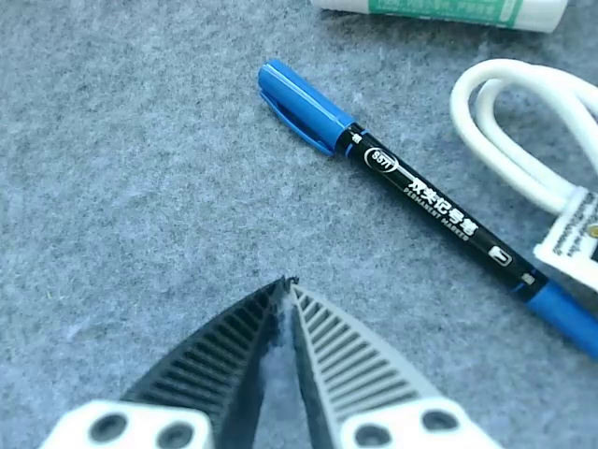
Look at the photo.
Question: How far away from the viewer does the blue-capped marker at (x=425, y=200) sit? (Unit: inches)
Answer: 5.4 inches

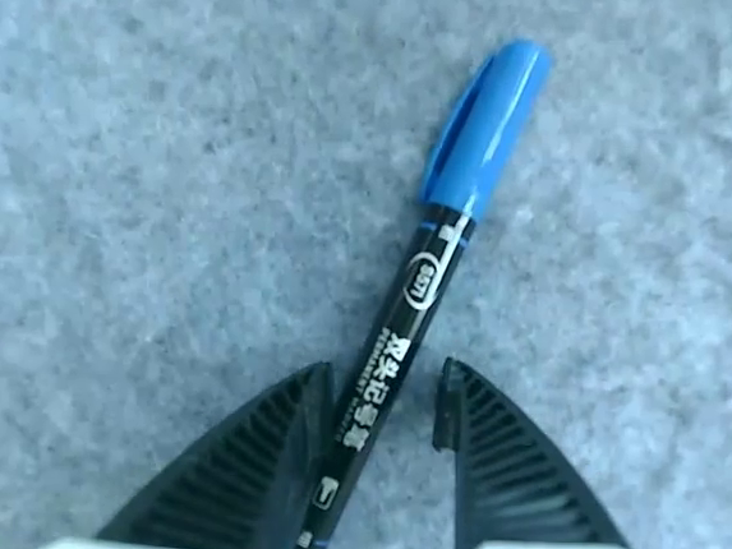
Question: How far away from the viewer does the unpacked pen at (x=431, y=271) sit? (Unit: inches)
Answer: 5.3 inches

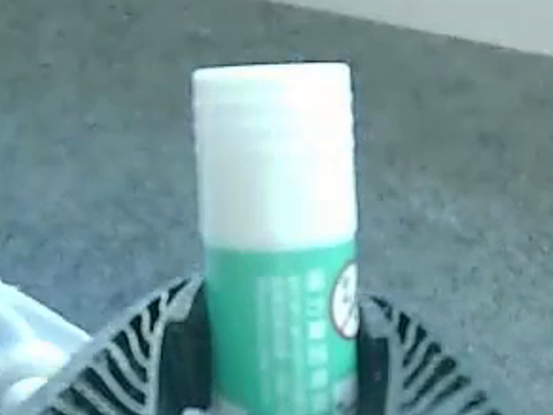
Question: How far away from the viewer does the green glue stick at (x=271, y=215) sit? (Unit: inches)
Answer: 4.5 inches

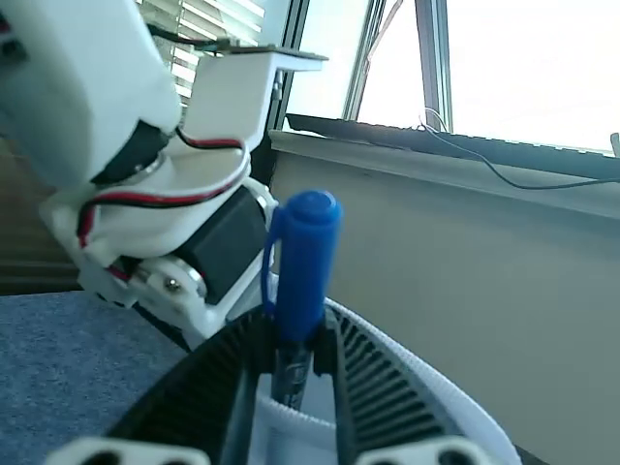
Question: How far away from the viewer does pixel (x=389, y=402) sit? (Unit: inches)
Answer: 3.5 inches

